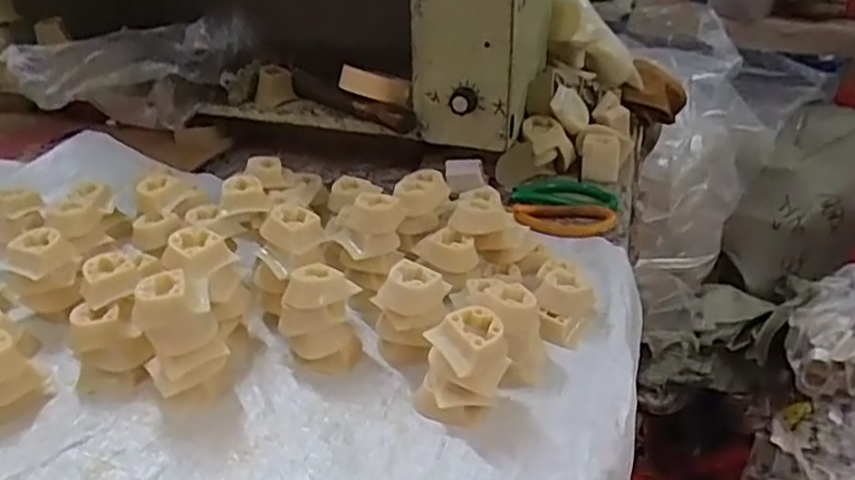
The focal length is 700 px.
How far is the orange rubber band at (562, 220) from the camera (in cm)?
64.1
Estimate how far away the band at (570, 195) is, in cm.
68.4
